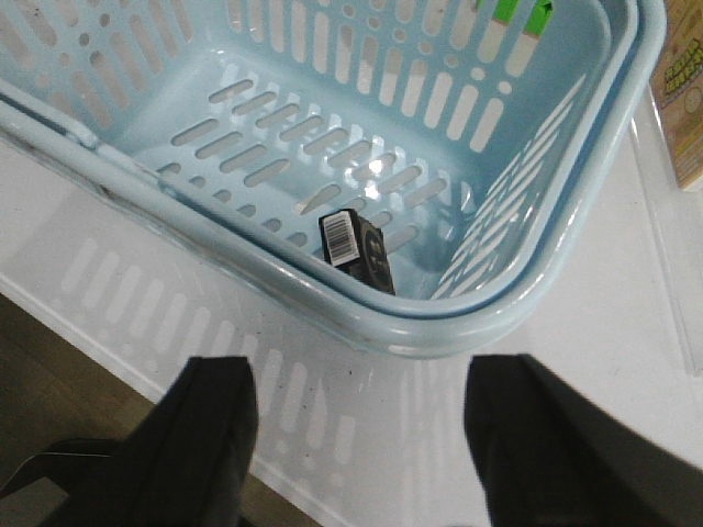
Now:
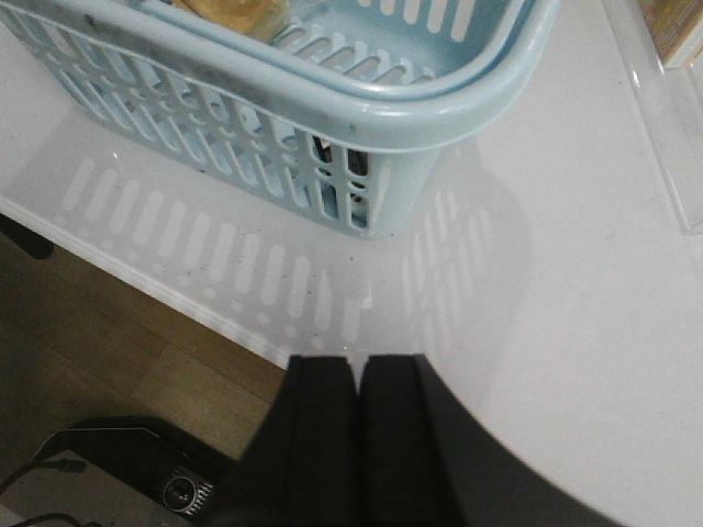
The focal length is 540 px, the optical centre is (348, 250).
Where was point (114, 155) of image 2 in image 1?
[118, 237]
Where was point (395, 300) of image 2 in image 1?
[392, 421]
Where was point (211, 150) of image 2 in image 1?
hidden
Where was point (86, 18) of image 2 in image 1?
[100, 187]
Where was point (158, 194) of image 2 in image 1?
[160, 284]
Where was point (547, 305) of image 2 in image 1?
hidden
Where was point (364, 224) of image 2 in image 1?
hidden
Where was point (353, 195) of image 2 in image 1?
hidden
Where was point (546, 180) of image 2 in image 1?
[554, 302]
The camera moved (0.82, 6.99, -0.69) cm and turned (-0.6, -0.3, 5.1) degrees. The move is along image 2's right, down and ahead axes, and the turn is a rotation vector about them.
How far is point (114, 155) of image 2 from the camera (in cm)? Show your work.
Same point in image 1: (118, 237)
Lens distortion: small
Without the rotation = (118, 237) rotated by (0.6, 0.3, -5.1) degrees = (121, 252)
Parallax in y = 252 - 155 = 97 px
Pixels from centre = 252 - 250 = 2 px
Depth = (focal length * move down - pixels from centre * move ahead) / parallax = (540 * 6.99 - 2 * (-0.69)) / 97 = (3774.6 - (-1.38)) / 97 = 3775.98 / 97 = 38.9 cm
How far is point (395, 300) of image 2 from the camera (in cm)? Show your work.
Same point in image 1: (392, 421)
Lens distortion: small
Without the rotation = (392, 421) rotated by (0.6, 0.3, -5.1) degrees = (409, 410)
Parallax in y = 410 - 300 = 110 px
Pixels from centre = 410 - 250 = 160 px
Depth = (focal length * move down - pixels from centre * move ahead) / parallax = (540 * 6.99 - 160 * (-0.69)) / 110 = (3774.6 - (-110.4)) / 110 = 3885 / 110 = 35.3 cm
